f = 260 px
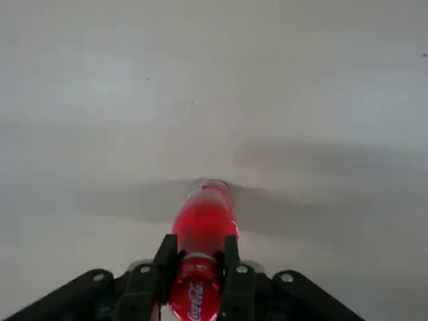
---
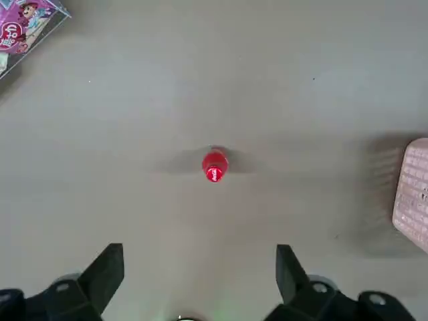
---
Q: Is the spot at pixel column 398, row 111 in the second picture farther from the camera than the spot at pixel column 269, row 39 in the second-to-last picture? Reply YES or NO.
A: YES
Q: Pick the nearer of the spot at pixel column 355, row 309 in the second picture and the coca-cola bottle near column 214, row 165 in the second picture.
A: the spot at pixel column 355, row 309 in the second picture
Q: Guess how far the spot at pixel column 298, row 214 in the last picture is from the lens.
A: 25.5 in
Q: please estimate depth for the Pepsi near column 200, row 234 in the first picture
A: 6.5 in
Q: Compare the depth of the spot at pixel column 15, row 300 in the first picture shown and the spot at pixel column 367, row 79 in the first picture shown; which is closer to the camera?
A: the spot at pixel column 367, row 79 in the first picture shown
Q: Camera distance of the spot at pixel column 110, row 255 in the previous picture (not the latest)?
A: 12.9 in
